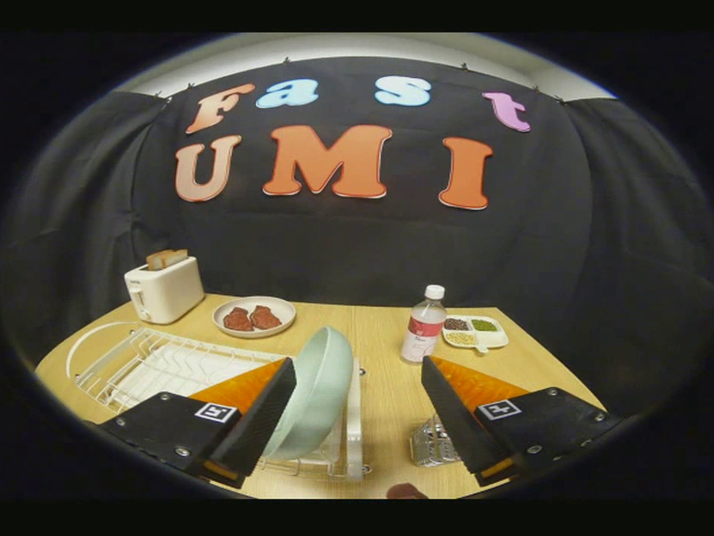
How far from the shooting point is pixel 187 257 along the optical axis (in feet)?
1.845

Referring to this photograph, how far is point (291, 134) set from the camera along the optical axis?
0.577 m

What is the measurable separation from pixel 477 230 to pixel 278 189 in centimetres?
56.9

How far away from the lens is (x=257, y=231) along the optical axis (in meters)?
0.671

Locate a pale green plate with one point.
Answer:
(314, 392)

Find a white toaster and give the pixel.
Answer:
(164, 288)

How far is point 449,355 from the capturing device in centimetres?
45.5

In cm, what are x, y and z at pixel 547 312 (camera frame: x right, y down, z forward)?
(69.7, 17.9, 70.2)

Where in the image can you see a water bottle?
(424, 326)

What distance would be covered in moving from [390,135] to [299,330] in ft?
1.987

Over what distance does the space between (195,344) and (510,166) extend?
2.988 ft

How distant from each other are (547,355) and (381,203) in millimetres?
605

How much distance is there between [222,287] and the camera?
2.422 feet

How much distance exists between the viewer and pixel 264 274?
71.2 centimetres

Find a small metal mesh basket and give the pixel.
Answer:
(430, 443)

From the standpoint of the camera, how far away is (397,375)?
1.306 feet

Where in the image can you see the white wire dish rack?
[161, 365]

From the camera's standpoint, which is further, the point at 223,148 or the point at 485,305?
the point at 485,305

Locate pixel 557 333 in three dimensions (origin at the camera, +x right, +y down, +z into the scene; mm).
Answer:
(797, 286, 716)

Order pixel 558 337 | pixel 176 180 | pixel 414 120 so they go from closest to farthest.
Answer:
pixel 414 120, pixel 176 180, pixel 558 337

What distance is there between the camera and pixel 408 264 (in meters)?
0.683

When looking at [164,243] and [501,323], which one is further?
[164,243]
